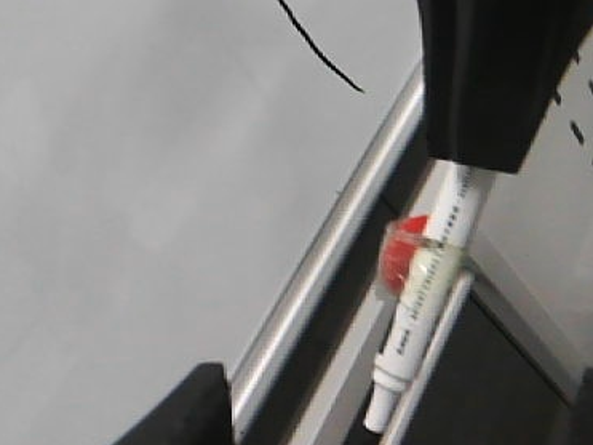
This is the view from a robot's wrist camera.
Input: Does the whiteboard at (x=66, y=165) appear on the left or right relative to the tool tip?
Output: left
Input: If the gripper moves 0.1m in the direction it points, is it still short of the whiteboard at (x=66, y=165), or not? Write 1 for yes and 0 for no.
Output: 1
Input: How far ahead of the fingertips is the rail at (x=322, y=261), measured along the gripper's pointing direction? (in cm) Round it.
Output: 22
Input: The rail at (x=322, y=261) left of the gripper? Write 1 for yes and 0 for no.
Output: 1
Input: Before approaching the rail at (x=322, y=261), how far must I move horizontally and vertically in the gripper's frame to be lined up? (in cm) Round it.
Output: left by 3 and down by 8
